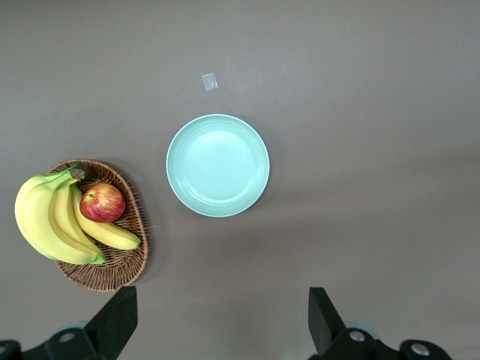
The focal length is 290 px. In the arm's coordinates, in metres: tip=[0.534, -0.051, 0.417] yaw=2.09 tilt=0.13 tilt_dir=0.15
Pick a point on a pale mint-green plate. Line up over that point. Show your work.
Pale mint-green plate: at (217, 155)
Going straight down, the gripper lands at: (246, 171)
Error right in the picture ~ -0.057 m
Error up in the picture ~ 0.031 m
Picture right, in the arm's axes = (cos(yaw), sin(yaw)) = (cos(2.09), sin(2.09)) = (-0.496, 0.868)
Picture up, in the arm's axes = (-sin(yaw), cos(yaw)) = (-0.868, -0.496)
Move = error right * picture right + error up * picture up = -0.057 * (-0.496, 0.868) + 0.031 * (-0.868, -0.496) = (0.001, -0.065) m
New position = tip + move = (0.534, -0.051) + (0.001, -0.065) = (0.535, -0.116) m
Distance to move = sqrt(0.001**2 + (-0.065)**2) = 0.065 m
Lined up to begin with (within 0.02 m)? 0.065 >= 0.02, so no
